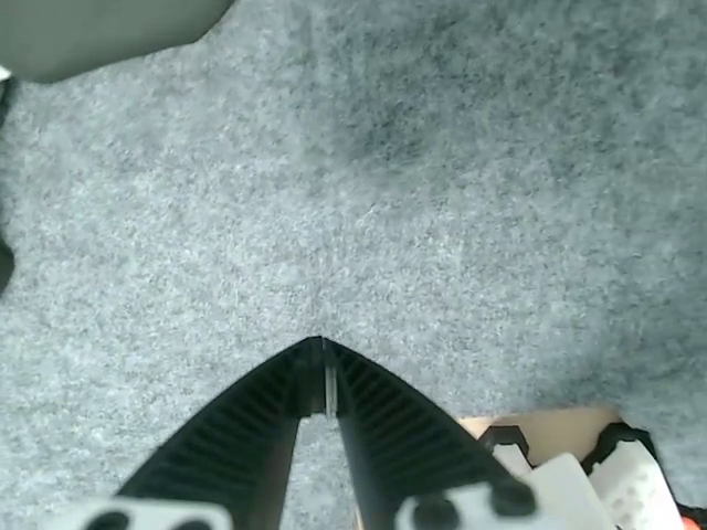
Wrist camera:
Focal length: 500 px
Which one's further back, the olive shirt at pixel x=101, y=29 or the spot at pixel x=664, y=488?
The spot at pixel x=664, y=488.
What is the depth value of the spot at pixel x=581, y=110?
16.5 centimetres.
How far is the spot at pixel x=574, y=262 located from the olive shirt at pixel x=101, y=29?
17.0 centimetres.
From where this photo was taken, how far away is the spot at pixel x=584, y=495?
20.7 centimetres.
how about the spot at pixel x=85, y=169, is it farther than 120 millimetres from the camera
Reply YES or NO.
YES.
